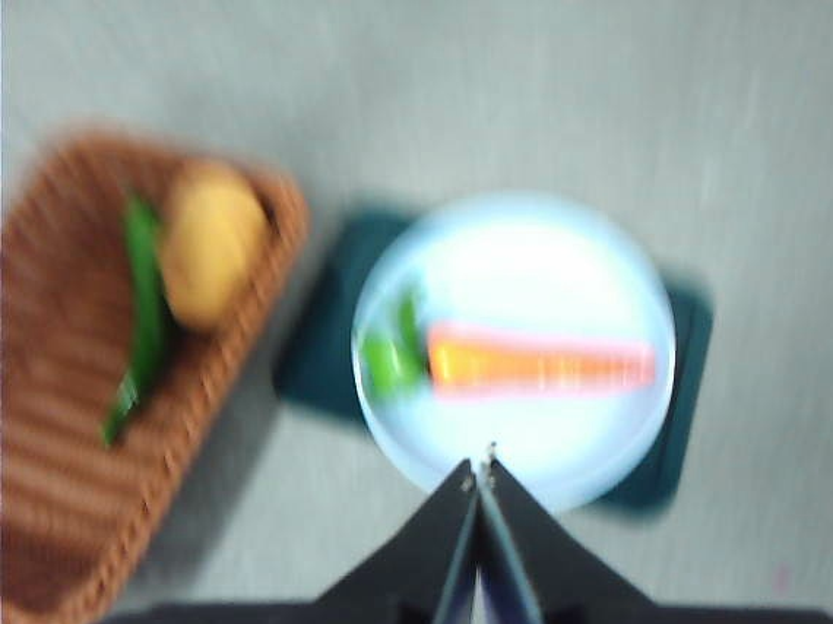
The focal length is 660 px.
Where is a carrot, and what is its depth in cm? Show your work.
Position in the image: (475, 358)
Edge pixels: (428, 357), (653, 357)
Size in the image = 653 - 428 = 225 px
Real size ≈ 13.8 cm
Distance from the camera = focal length * real size / size in the image = 660 * 13.8 / 225 = 40.5 cm
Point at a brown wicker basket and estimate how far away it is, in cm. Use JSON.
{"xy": [85, 504], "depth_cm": 40.5}
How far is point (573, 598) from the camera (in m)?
0.080
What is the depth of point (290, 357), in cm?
44.1
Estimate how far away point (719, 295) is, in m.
0.448
